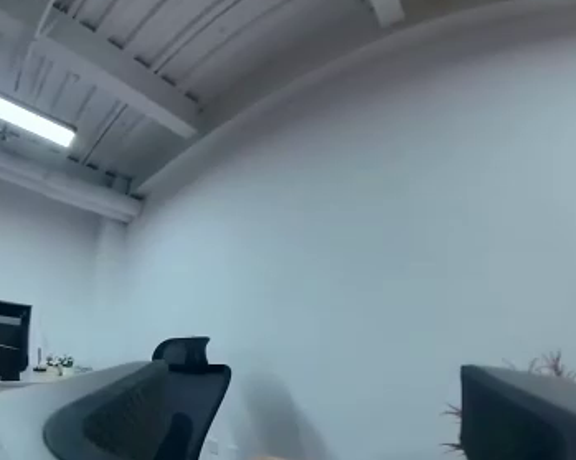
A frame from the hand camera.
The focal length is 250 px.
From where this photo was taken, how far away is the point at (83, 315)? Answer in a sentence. The point at (83, 315) is at a depth of 228.4 cm.
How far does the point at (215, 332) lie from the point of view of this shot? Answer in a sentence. From where the picture was taken, the point at (215, 332) is about 144.1 cm away.
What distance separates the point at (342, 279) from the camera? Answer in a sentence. The depth of the point at (342, 279) is 108.5 cm.
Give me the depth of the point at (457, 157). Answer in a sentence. The range from the camera to the point at (457, 157) is 92.5 cm.
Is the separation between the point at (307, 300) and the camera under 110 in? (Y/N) Y
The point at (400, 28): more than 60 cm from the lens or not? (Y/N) Y
